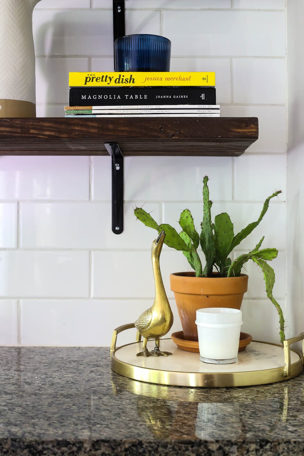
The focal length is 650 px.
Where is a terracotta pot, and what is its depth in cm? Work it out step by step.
Location: (204, 296)
Opposite edges: (176, 306), (247, 281)
Size in pixels = sqrt((247 - 176)^2 + (306 - 281)^2) = 75 px
Physical size ≈ 12.9 cm
Distance = focal length * physical size / size in pixels = 650 * 12.9 / 75 = 111.8 cm
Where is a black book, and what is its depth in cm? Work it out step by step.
Location: (142, 95)
Opposite edges: (70, 97), (214, 95)
Size in pixels = sqrt((214 - 70)^2 + (97 - 95)^2) = 144 px
Physical size ≈ 24.9 cm
Distance = focal length * physical size / size in pixels = 650 * 24.9 / 144 = 112.4 cm
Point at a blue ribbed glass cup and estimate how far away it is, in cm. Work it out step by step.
Location: (142, 53)
Opposite edges: (114, 52), (170, 53)
Size in pixels = sqrt((170 - 114)^2 + (53 - 52)^2) = 56 px
Physical size ≈ 10.0 cm
Distance = focal length * physical size / size in pixels = 650 * 10.0 / 56 = 116.1 cm
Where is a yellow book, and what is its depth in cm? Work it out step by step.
Location: (141, 79)
Opposite edges: (68, 79), (213, 78)
Size in pixels = sqrt((213 - 68)^2 + (79 - 78)^2) = 145 px
Physical size ≈ 25.2 cm
Distance = focal length * physical size / size in pixels = 650 * 25.2 / 145 = 113.0 cm
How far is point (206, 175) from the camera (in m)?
1.298
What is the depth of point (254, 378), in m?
1.016
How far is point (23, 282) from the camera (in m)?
1.297
